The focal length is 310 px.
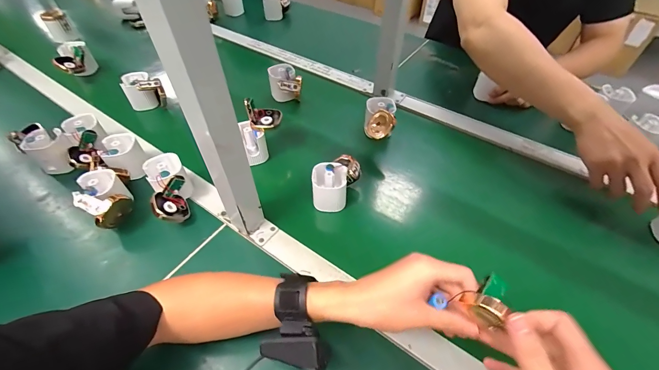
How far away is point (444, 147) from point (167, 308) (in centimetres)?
51.6

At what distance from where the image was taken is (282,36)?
3.629ft

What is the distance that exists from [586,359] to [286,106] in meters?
0.663

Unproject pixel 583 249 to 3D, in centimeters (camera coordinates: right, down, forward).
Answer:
(41.2, 10.5, 50.6)

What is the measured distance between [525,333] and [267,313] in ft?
0.750

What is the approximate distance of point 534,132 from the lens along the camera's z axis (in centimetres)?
73.8

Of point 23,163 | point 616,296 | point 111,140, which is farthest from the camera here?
point 23,163

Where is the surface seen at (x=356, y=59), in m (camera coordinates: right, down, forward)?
(0.102, -0.473, 1.173)

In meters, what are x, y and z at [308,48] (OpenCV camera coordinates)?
(-0.076, -0.496, 1.135)

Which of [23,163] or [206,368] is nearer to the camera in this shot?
[206,368]

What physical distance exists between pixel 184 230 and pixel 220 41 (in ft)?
2.351

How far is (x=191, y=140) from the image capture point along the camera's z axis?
81.3 cm

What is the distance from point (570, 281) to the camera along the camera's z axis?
47.5 centimetres

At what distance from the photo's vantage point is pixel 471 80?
756 millimetres

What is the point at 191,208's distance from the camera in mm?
517

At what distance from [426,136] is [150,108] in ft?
2.007

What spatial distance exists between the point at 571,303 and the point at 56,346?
600 millimetres

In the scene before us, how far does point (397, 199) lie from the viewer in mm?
533

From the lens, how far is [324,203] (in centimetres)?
50.6

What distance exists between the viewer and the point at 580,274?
481 millimetres

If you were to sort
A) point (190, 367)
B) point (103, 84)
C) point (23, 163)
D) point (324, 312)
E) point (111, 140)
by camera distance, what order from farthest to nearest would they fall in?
point (23, 163), point (103, 84), point (111, 140), point (190, 367), point (324, 312)

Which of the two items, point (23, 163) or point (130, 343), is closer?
point (130, 343)

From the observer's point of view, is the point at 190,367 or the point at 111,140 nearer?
the point at 190,367
